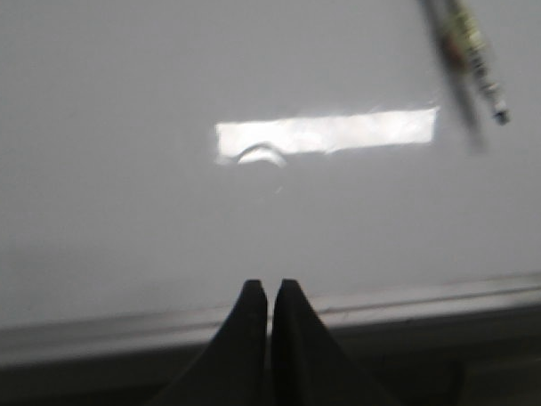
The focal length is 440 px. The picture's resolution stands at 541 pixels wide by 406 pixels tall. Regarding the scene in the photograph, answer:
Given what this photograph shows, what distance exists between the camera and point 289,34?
0.974 feet

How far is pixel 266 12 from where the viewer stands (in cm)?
30.0

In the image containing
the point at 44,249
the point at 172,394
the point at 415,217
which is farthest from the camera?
the point at 415,217

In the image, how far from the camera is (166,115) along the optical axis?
263 mm

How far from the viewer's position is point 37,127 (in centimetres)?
24.8

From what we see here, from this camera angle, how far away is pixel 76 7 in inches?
10.94

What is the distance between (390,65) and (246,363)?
0.270 metres

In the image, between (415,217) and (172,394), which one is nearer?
(172,394)

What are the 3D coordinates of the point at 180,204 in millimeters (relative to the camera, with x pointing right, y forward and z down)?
(-51, 246, 1)

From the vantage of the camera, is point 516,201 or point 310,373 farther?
point 516,201

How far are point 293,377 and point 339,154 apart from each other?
8.25 inches

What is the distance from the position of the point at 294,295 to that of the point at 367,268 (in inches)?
6.25

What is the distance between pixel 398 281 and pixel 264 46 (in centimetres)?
17.2

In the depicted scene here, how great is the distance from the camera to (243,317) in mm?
92

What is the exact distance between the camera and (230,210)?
250mm

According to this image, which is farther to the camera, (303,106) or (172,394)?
(303,106)

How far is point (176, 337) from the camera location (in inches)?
8.90

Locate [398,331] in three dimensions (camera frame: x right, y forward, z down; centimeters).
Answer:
(6.9, 24.2, 7.0)

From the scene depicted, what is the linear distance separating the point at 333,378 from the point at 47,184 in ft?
0.705

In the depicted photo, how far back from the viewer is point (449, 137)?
290mm

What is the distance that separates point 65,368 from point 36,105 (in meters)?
0.144

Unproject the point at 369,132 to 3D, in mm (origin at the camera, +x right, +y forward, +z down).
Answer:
(64, 281, -46)

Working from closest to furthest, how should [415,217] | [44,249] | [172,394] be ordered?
[172,394] → [44,249] → [415,217]
